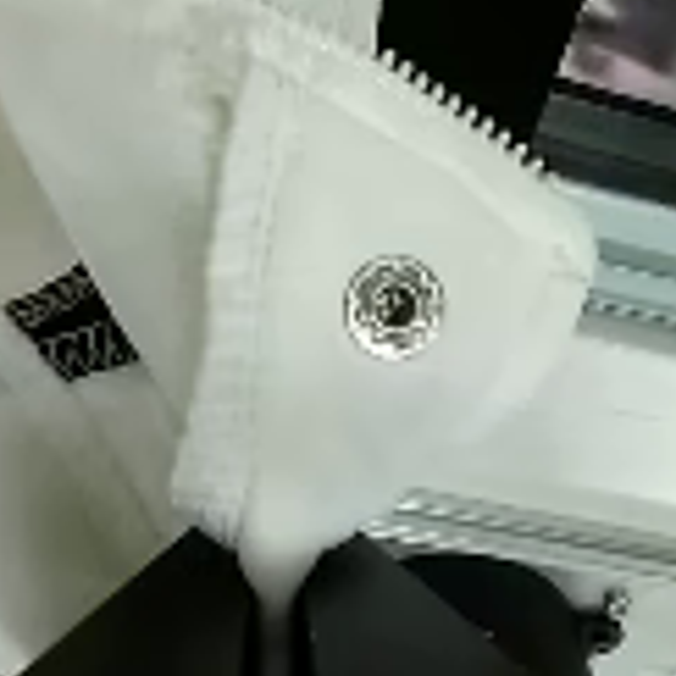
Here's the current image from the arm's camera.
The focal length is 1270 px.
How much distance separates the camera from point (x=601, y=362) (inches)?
About 17.3 inches.
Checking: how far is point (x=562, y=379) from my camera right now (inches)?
About 17.5 inches.
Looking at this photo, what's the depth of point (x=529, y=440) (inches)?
About 18.1 inches.
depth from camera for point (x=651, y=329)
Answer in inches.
About 17.4 inches.
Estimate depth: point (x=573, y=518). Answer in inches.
About 19.1 inches.
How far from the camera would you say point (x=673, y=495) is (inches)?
About 18.9 inches.
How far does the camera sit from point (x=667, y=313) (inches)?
About 17.5 inches.
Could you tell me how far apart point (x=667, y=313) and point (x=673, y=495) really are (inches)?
About 3.0 inches.
